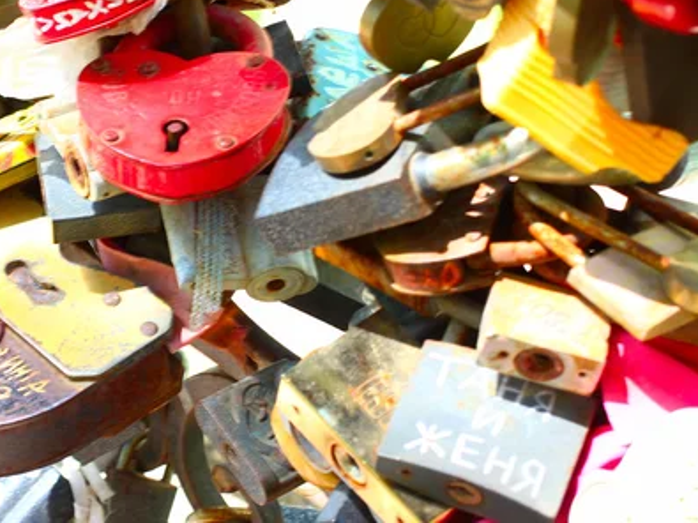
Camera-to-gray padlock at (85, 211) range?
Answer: 0.586 meters
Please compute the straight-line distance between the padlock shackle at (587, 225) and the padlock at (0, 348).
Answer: 0.196 meters
